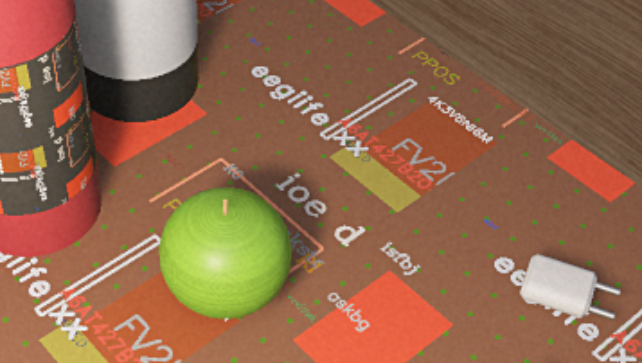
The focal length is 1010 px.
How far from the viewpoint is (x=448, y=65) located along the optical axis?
766 millimetres

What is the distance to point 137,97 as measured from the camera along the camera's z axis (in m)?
0.687

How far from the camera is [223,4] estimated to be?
799 mm

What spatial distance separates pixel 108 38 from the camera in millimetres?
649
